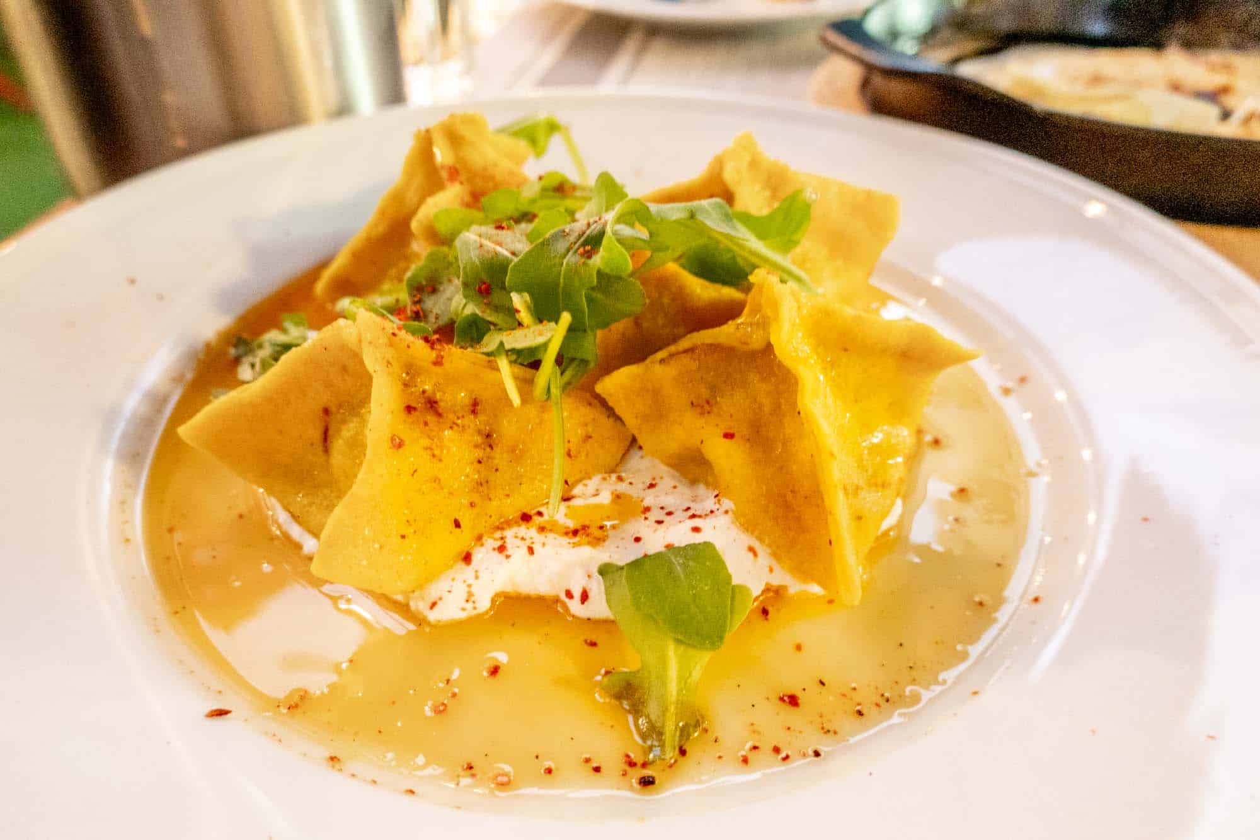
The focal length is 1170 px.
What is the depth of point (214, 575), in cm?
22.4
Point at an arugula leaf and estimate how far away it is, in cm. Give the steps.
Pixel: (669, 636)
Edges: (649, 759), (684, 545)
Apparent size = √((684 − 649)² + (759 − 545)²) = 217 px
True size ≈ 3.7 cm
Depth = focal length × true size / apparent size = 1170 × 3.7 / 217 = 19.9 cm
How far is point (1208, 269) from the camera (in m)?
0.254
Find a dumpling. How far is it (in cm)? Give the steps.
Pixel: (792, 420)
Edges: (615, 371), (910, 458)
Apparent size = √((910 − 615)² + (458 − 371)²) = 308 px
True size ≈ 6.0 cm
Depth = focal length × true size / apparent size = 1170 × 6.0 / 308 = 22.8 cm
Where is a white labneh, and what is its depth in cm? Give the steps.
Pixel: (591, 544)
Edges: (307, 551), (742, 529)
Apparent size = √((742 − 307)² + (551 − 529)²) = 436 px
True size ≈ 8.3 cm
Depth = focal length × true size / apparent size = 1170 × 8.3 / 436 = 22.3 cm
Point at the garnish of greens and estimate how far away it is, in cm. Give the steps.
Pixel: (572, 268)
Edges: (345, 313), (806, 211)
Apparent size = √((806 − 345)² + (313 − 211)²) = 472 px
True size ≈ 9.2 cm
Depth = focal length × true size / apparent size = 1170 × 9.2 / 472 = 22.8 cm
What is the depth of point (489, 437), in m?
0.227
